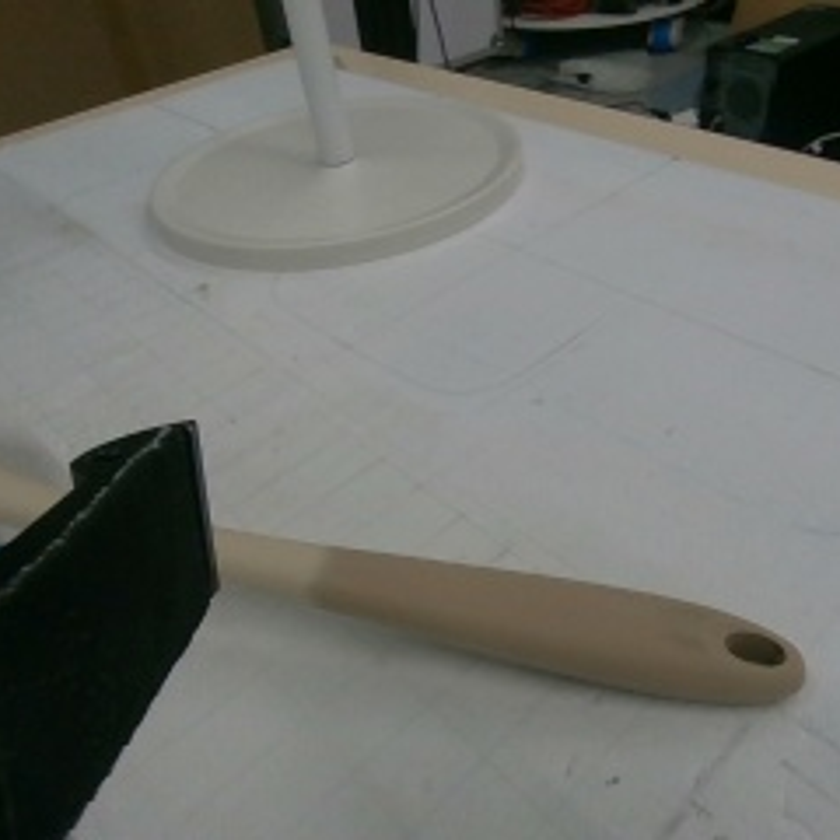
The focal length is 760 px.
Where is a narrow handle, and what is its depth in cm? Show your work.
Location: (624, 638)
Opposite edges: (500, 657), (518, 572)
Apparent span = √((518 - 500)² + (657 - 572)²) = 87 px
Actual span ≈ 2.2 cm
Depth = focal length · actual span / apparent span = 760 · 2.2 / 87 = 19.2 cm
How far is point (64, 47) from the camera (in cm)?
164.7
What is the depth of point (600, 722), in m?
0.18
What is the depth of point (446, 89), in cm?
56.8
